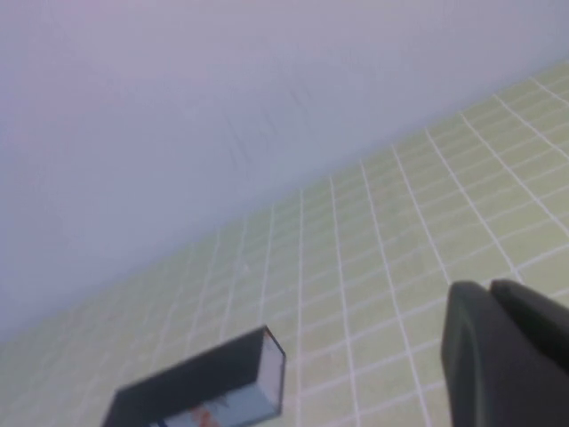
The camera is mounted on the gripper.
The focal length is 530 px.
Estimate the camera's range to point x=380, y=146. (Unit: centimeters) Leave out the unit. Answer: 75.3
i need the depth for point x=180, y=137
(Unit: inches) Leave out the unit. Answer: 30.3
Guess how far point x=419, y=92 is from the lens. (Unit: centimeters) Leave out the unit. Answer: 71.4
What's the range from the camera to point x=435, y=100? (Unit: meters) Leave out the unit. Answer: 0.718
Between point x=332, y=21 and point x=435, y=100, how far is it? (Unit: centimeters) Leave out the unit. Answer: 17.2
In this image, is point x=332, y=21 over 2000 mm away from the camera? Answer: No.
